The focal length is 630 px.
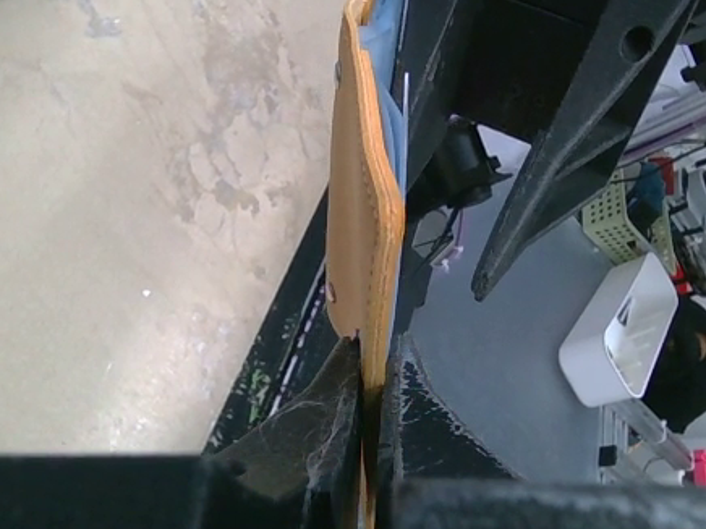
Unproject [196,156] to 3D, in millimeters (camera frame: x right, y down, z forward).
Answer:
(-135, -95, 562)

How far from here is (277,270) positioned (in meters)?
0.587

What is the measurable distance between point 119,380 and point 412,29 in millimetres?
365

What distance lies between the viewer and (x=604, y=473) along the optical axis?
0.032 metres

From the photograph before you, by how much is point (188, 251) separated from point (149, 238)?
34 mm

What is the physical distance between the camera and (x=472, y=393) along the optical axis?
712mm

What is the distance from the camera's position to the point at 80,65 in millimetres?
512

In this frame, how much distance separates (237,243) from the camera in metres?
0.563

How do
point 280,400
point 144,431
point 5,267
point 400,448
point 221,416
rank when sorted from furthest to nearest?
1. point 280,400
2. point 221,416
3. point 144,431
4. point 5,267
5. point 400,448

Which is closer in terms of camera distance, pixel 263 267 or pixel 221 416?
pixel 221 416

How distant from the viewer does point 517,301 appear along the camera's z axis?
844mm

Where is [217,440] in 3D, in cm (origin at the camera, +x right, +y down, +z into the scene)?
(-10.2, 13.4, 49.5)

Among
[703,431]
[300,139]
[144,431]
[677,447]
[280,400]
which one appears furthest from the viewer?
[703,431]

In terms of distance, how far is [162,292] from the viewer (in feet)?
1.645

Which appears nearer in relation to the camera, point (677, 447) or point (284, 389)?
point (284, 389)

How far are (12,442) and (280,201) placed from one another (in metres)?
0.303

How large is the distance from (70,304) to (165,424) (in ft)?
0.352

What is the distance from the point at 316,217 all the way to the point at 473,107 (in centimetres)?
42.5

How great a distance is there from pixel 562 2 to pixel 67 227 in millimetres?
390

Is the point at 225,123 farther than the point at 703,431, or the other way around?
the point at 703,431

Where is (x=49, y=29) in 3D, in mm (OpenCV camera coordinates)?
(-234, -182, 503)

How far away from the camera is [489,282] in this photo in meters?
0.174

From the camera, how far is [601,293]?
3.173ft
